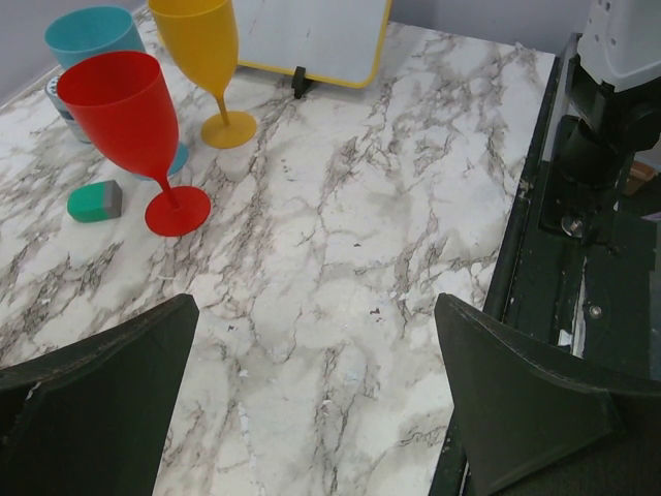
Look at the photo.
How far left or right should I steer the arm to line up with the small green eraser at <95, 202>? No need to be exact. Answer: Approximately 26 cm left.
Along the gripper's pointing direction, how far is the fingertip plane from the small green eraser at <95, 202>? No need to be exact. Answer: About 25 cm, forward only.
